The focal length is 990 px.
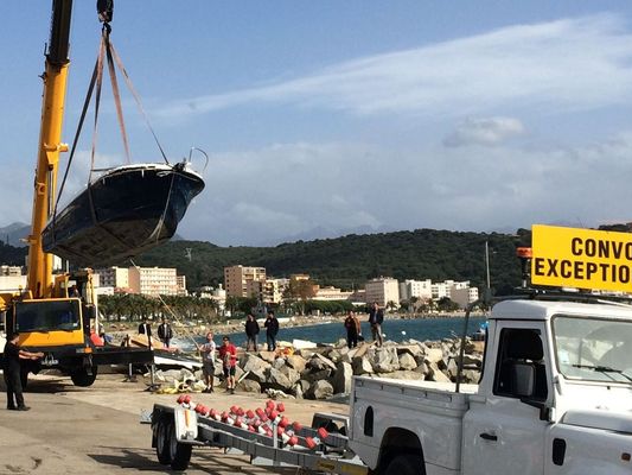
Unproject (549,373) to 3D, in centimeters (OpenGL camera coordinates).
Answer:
(156, -91, -659)

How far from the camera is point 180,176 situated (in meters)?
23.6

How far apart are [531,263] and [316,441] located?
12.9 ft

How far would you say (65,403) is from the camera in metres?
21.5

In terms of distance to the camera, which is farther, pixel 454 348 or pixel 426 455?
pixel 454 348

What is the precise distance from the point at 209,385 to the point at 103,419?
21.0ft

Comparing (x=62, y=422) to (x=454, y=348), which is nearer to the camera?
(x=62, y=422)

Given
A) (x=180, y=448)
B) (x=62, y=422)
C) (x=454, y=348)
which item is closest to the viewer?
(x=180, y=448)

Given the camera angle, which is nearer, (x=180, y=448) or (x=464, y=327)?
(x=464, y=327)

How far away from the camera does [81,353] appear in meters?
23.5

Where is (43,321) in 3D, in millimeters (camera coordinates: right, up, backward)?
(-6684, -2049, -24200)

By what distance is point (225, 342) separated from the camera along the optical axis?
81.9 feet

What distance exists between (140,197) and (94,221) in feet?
4.34

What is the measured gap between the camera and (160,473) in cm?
1230

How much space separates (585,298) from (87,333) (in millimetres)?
19193

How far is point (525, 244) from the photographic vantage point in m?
7.50

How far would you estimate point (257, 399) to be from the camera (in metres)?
22.9

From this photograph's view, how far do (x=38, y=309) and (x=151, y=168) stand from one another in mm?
4574

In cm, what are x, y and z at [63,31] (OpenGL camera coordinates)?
(-622, 506, -2431)

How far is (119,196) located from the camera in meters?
23.3

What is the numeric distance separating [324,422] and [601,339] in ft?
17.5

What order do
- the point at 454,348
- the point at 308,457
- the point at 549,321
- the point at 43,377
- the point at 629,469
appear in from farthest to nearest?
1. the point at 454,348
2. the point at 43,377
3. the point at 308,457
4. the point at 549,321
5. the point at 629,469

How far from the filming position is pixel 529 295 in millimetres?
7357
